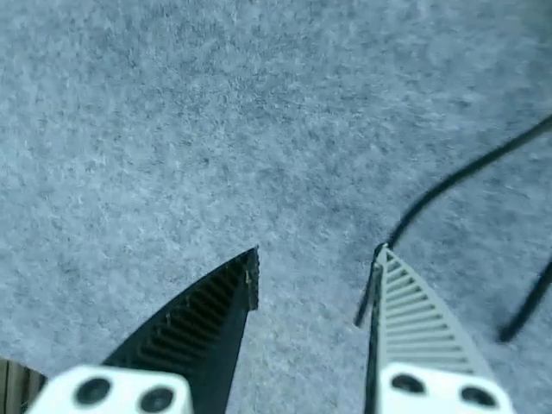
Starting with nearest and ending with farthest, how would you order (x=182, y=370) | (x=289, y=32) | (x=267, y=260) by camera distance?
1. (x=182, y=370)
2. (x=289, y=32)
3. (x=267, y=260)

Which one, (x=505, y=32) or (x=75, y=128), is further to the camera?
(x=75, y=128)

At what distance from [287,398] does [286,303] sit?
5.0cm

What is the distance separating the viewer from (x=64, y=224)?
213mm

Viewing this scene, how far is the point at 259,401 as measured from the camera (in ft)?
0.647

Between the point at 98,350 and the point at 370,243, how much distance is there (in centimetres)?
16.7

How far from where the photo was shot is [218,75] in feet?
0.554

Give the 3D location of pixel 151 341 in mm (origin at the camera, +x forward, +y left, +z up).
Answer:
(86, 27, -29)

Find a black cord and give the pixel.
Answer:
(457, 178)

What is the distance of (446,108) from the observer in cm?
14.4

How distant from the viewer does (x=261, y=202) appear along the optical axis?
17.4 centimetres

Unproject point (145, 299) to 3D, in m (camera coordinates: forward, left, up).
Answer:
(0.206, 0.068, -0.048)

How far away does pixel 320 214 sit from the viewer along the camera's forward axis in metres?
0.167

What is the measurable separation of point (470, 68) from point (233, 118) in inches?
3.69

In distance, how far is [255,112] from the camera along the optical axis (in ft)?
0.548

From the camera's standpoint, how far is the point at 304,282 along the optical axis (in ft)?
0.576

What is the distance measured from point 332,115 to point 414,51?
0.037 meters

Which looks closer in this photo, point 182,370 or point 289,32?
point 182,370
